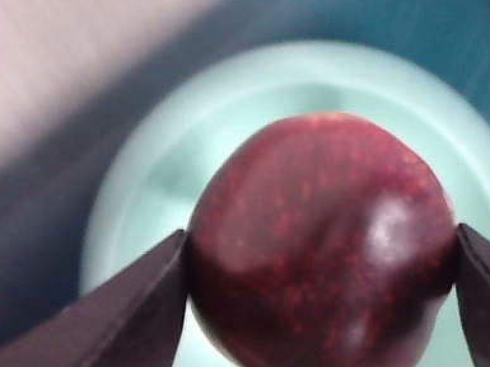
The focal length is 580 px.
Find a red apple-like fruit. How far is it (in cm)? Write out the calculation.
Position in the image: (321, 236)
Edges: (199, 203), (439, 304)
Span in pixels = √((439 − 199)² + (304 − 203)²) = 260 px
True span ≈ 4.9 cm
Distance = focal length × true span ÷ span in pixels = 580 × 4.9 ÷ 260 = 10.9 cm
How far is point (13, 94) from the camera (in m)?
0.224
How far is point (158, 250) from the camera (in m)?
0.110
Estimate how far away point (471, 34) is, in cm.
24.6
